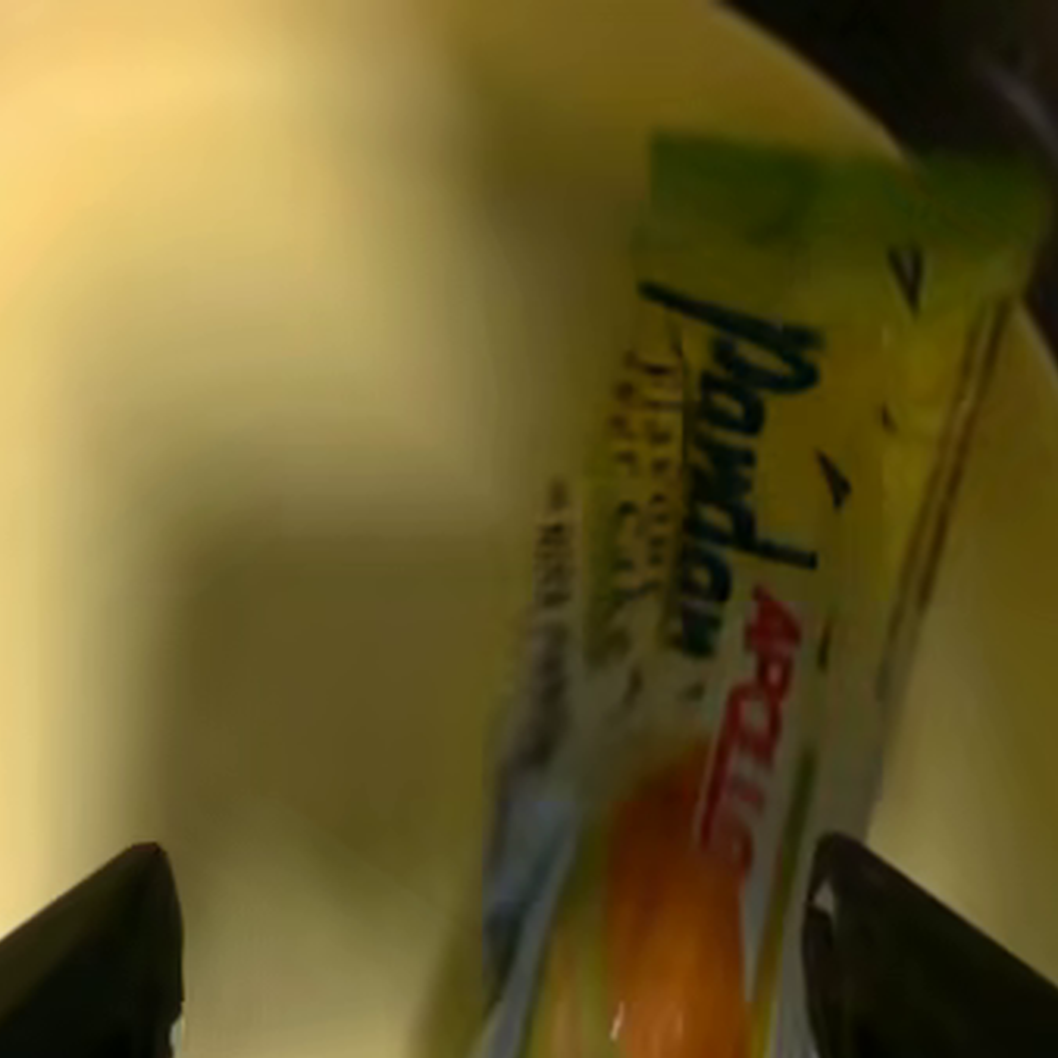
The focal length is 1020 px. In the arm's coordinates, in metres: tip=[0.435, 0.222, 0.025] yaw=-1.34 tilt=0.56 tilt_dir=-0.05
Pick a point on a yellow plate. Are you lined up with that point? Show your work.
Yellow plate: pixel (48, 323)
Going straight down, the gripper lands at: (434, 876)
Offset right in the picture ≈ -0.046 m
Offset up in the picture ≈ 0.062 m
Picture right, in the arm's axes = (cos(yaw), sin(yaw)) = (cos(-1.34), sin(-1.34)) = (0.229, -0.973)
Picture up, in the arm's axes = (-sin(yaw), cos(yaw)) = (0.973, 0.229)
Move = offset right × picture right + offset up × picture up = -0.046 × (0.229, -0.973) + 0.062 × (0.973, 0.229) = (0.050, 0.059) m
Goal = tip + move = (0.435, 0.222) + (0.050, 0.059) = (0.485, 0.281) m
Distance to move = √(0.050² + 0.059²) = 0.077 m
Lined up (within 0.02 m)? 0.077 ≥ 0.02, so no
